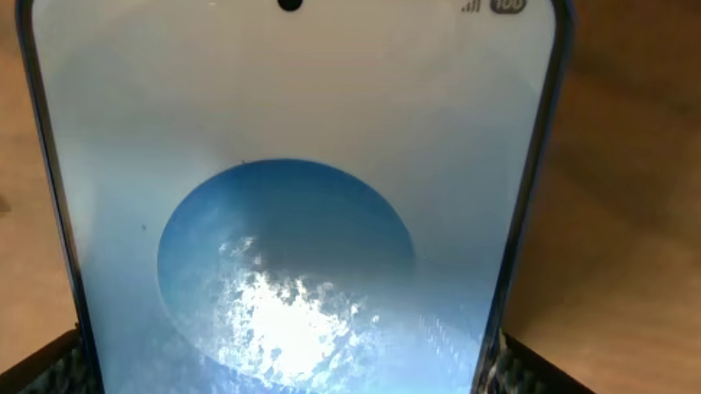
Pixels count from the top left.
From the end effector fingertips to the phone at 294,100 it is 55 mm.
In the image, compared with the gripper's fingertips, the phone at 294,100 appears higher.
